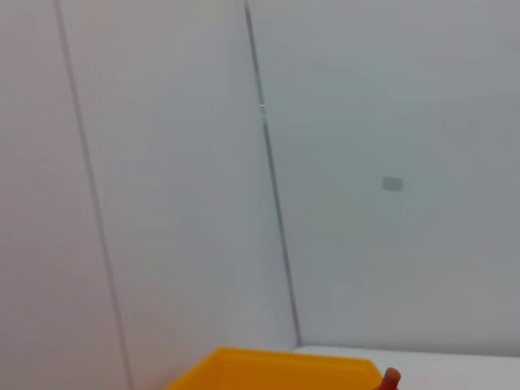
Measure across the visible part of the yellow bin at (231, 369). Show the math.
Actual size ≈ 19.3 cm
Edge pixels: (192, 368), (376, 368)
Size in the image = 376 − 192 = 184 px
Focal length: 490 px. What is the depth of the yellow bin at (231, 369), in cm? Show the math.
Distance from the camera = focal length × actual size ÷ size in the image = 490 × 19.3 ÷ 184 = 51.4 cm
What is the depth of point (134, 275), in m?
0.541
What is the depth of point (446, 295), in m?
0.767
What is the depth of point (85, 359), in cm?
47.2
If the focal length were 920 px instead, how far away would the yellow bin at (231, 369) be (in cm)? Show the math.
Distance from the camera = focal length × actual size ÷ size in the image = 920 × 19.3 ÷ 184 = 96.5 cm
